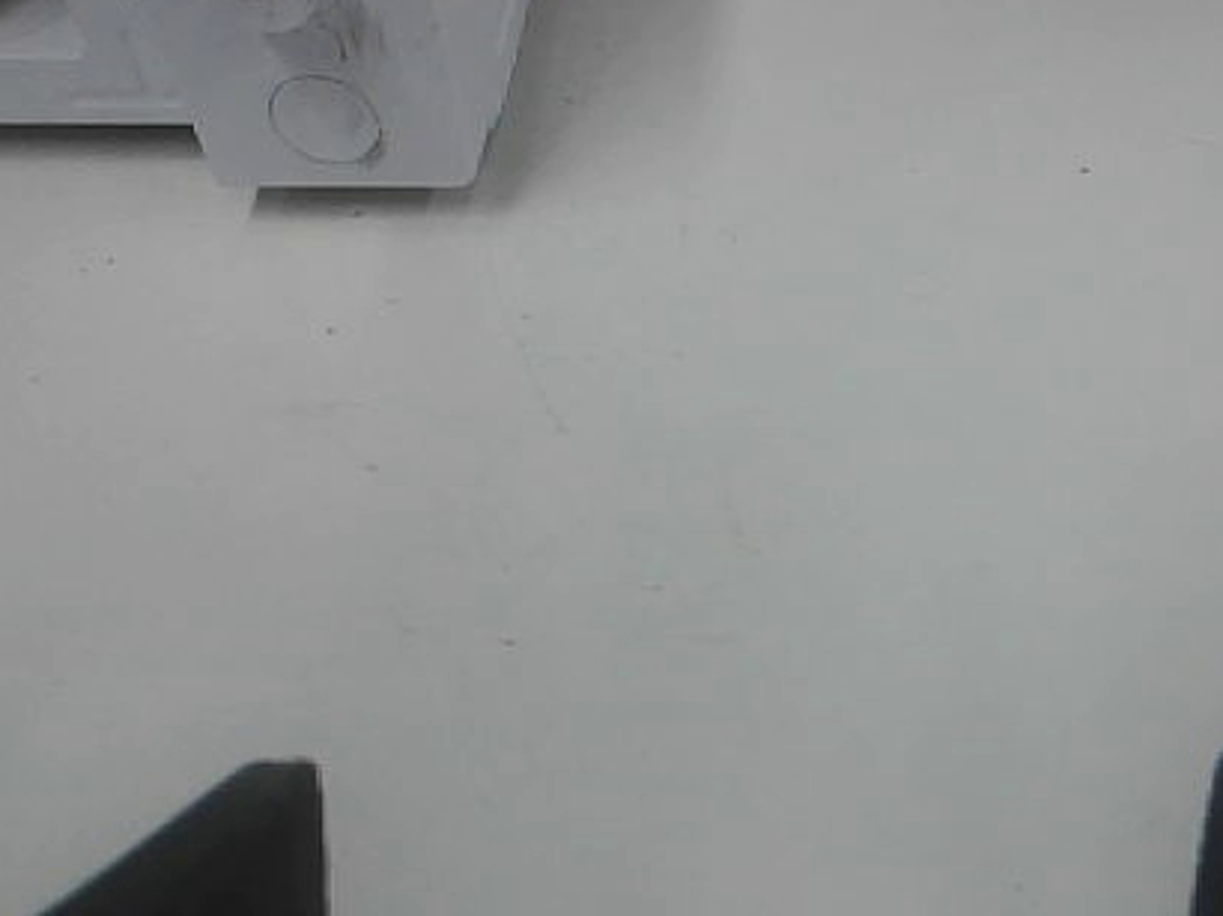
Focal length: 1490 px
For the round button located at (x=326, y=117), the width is 1.4 in.
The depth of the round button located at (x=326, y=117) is 19.8 in.
